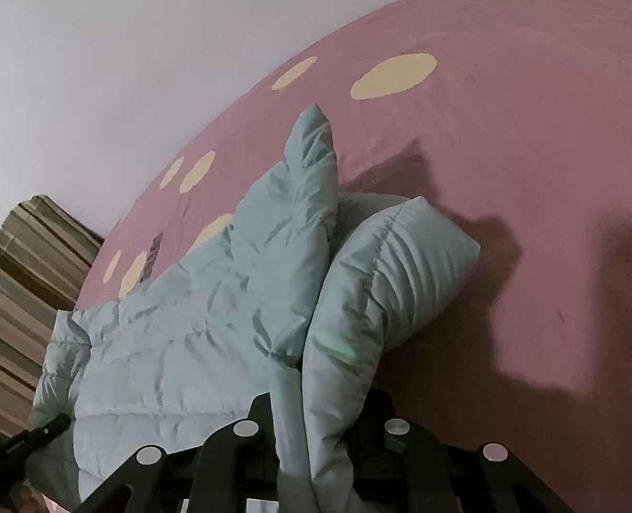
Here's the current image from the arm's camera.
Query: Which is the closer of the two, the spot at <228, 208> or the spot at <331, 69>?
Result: spot at <228, 208>
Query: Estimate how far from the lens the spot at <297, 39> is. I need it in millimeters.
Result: 581
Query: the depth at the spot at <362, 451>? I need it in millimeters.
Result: 72
